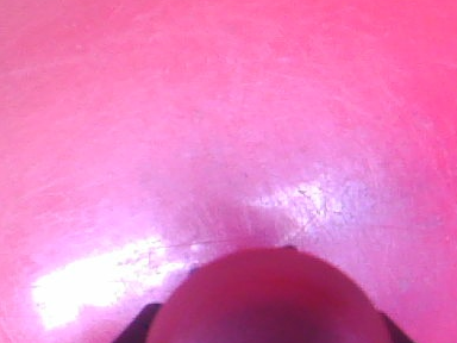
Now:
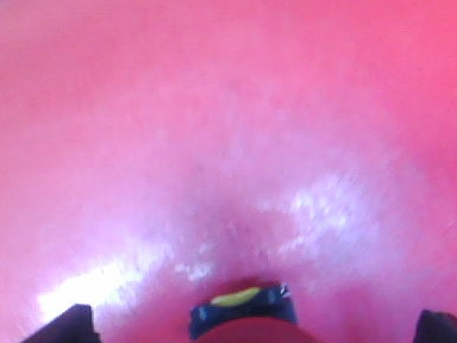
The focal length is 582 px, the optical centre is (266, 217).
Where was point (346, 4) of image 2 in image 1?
out of view
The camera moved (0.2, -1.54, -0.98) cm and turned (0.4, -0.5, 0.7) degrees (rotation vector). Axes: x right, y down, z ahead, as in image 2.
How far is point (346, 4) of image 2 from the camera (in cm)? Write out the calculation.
Match in image 1: out of view, so can't triangulate
Depth by eye ≈ 19.1 cm
